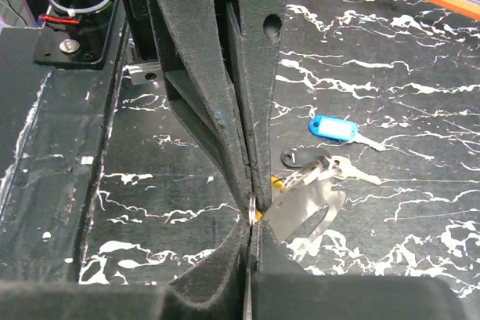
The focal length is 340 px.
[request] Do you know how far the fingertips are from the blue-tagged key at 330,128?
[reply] 22.5 centimeters
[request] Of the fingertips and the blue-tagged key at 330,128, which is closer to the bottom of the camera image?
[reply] the fingertips
